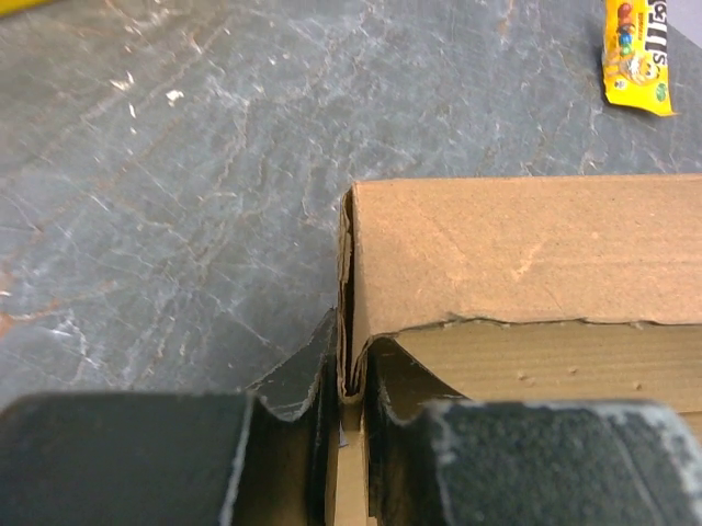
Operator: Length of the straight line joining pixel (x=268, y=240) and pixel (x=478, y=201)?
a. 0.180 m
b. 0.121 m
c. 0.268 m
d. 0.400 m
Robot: b. 0.121 m
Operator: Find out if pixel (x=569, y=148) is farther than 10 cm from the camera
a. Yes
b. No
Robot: a. Yes
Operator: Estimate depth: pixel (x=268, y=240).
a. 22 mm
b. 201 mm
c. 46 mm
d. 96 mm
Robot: b. 201 mm
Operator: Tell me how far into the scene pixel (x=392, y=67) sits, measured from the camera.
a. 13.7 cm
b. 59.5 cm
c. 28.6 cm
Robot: c. 28.6 cm
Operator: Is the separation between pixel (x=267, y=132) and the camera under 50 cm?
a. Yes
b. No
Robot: a. Yes
